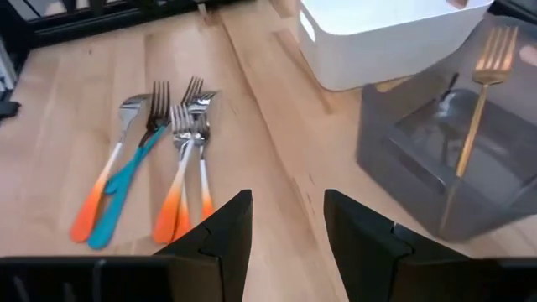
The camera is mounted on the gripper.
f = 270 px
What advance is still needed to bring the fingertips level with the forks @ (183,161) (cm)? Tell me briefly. Something like 17.7 cm.
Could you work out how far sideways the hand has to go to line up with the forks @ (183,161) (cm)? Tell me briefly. 10.0 cm to the left or so.
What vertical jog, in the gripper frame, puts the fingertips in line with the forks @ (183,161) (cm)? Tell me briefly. You'd move 5.7 cm down.
